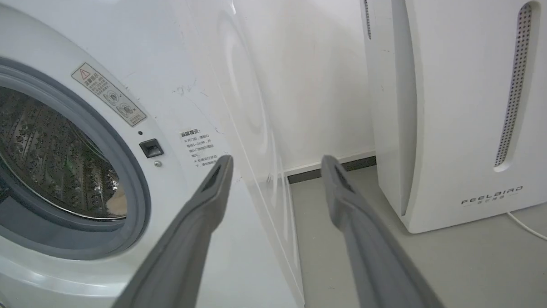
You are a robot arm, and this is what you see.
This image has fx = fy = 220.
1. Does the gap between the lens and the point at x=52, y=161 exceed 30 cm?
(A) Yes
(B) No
(A)
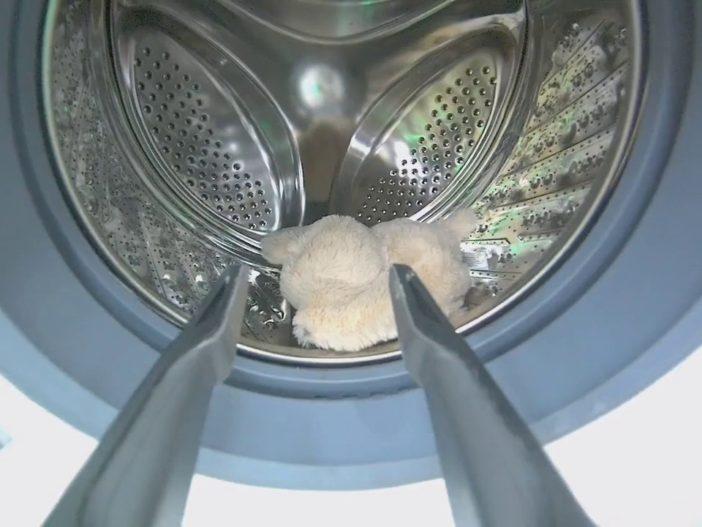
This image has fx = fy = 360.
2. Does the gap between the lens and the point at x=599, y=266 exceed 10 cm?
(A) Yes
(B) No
(A)
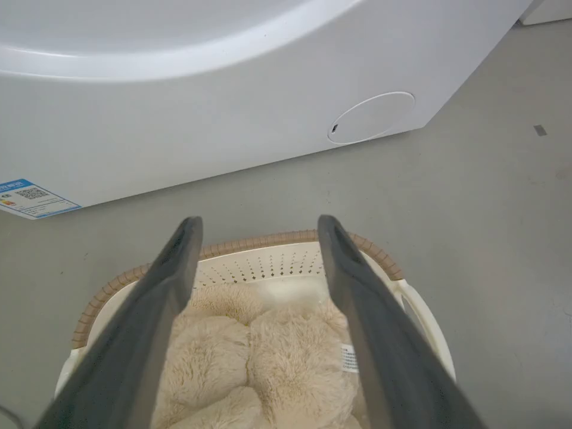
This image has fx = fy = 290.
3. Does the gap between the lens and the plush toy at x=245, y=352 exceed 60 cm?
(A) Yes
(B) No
(B)
